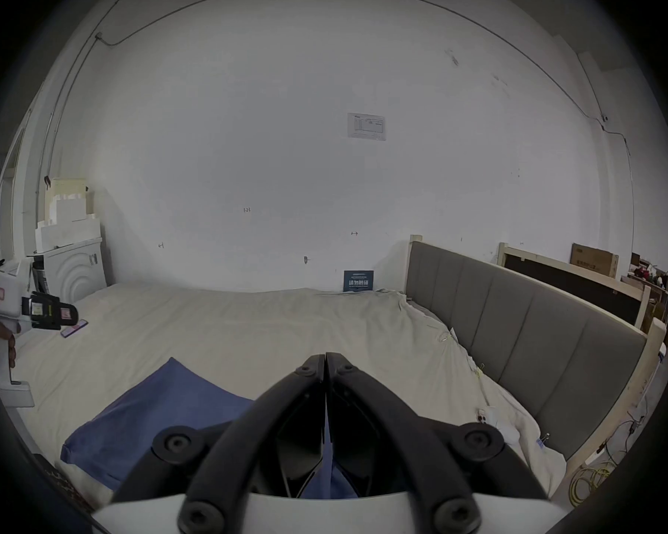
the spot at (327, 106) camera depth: 39.0 inches
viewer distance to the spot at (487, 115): 41.3 inches
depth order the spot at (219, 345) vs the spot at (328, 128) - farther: the spot at (328, 128)
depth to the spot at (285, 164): 41.6 inches
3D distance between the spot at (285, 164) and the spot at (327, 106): 17.2 inches
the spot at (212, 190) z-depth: 41.1 inches
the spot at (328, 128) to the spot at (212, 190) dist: 29.8 inches
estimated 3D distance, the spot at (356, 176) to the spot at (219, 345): 41.5 inches
